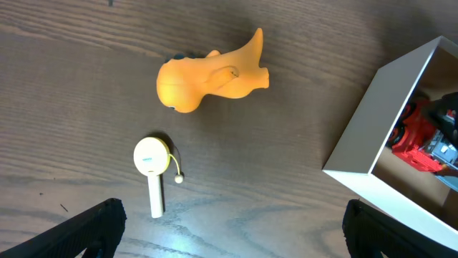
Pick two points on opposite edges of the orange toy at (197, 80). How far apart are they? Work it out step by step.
Physical span ~ 13.2 cm
Endpoints: (158, 95), (259, 59)
Span in pixels = sqrt((259 - 158)**2 + (95 - 59)**2) = 107 px
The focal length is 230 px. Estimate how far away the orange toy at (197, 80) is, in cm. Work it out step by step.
Distance from the camera = focal length * physical span / span in pixels = 230 * 13.2 / 107 = 28.4 cm
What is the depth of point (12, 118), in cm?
30.6
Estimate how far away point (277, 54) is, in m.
0.349
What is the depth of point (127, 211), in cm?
30.4
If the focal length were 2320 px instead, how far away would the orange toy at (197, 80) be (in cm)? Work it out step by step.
Distance from the camera = focal length * physical span / span in pixels = 2320 * 13.2 / 107 = 286.2 cm
